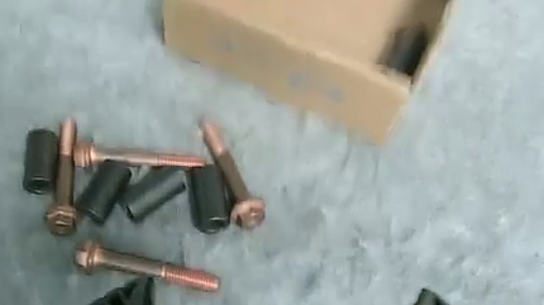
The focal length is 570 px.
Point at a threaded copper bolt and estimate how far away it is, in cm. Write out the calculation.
Pixel: (90, 155)
Endpoints: (74, 154), (197, 155)
Span in pixels = √((197 − 74)² + (155 − 154)²) = 123 px
Real span ≈ 6.9 cm
Distance = focal length × real span / span in pixels = 570 × 6.9 / 123 = 32.0 cm
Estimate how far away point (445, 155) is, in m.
0.331
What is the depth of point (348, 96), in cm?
31.8
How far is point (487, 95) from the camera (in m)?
0.352
